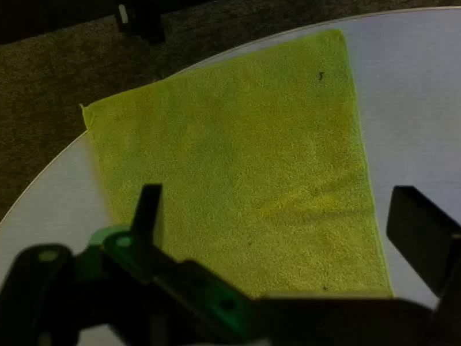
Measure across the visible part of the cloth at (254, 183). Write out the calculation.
Real span ≈ 32.0 cm
Opposite edges: (111, 212), (366, 161)
Span in pixels = √((366 − 111)² + (212 − 161)²) = 260 px
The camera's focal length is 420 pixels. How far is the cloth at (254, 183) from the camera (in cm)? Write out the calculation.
Depth = focal length × real span ÷ span in pixels = 420 × 32.0 ÷ 260 = 51.7 cm
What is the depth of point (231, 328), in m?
0.078
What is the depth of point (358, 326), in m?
0.087
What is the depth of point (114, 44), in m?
1.274
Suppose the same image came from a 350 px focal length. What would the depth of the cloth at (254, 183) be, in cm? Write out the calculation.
Depth = focal length × real span ÷ span in pixels = 350 × 32.0 ÷ 260 = 43.1 cm
